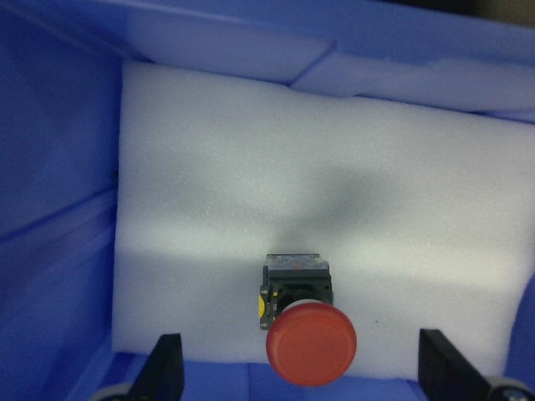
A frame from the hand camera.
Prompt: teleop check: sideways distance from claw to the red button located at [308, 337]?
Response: 0.2 in right

